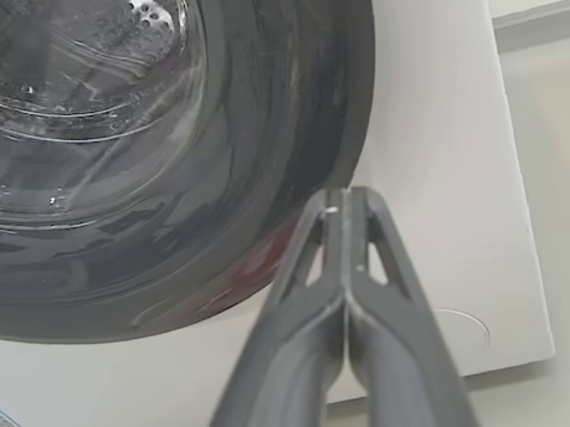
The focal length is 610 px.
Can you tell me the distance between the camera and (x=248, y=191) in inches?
16.33

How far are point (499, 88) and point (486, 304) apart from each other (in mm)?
208

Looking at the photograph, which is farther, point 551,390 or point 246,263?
point 551,390

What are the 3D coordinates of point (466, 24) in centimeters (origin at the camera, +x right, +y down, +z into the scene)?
(11.0, -11.6, 36.0)

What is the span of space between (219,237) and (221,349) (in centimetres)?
16.3

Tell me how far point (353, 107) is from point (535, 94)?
681 mm

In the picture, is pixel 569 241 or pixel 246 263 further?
pixel 569 241

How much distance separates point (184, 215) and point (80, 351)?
215 millimetres

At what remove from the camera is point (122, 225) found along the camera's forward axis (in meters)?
0.457

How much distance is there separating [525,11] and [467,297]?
25.76 inches

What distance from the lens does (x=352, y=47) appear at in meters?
0.352

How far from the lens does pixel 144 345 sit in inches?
22.19

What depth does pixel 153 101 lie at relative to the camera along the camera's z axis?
0.441 meters

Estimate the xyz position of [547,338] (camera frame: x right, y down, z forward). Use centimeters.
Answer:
(24.0, 11.5, 53.9)

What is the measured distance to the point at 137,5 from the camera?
0.421m

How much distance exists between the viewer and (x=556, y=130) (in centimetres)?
84.8

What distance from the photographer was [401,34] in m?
0.366

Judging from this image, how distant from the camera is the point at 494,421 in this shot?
1.849 ft

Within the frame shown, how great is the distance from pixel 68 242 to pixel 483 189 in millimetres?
307

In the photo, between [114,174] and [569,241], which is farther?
[569,241]

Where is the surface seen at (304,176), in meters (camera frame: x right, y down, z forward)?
(0.013, -0.024, 0.402)
